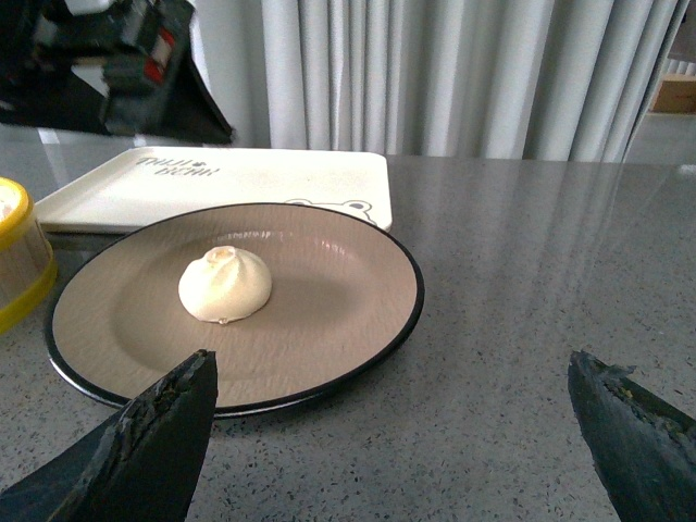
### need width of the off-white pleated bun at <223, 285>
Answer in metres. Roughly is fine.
approximately 0.06 metres

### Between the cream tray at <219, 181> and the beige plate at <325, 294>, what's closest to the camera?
the beige plate

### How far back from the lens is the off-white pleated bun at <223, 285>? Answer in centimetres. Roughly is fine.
approximately 26 centimetres

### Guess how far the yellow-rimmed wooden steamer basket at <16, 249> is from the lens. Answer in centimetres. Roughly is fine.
approximately 31 centimetres

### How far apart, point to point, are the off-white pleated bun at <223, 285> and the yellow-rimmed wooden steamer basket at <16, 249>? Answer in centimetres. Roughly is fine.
approximately 17 centimetres

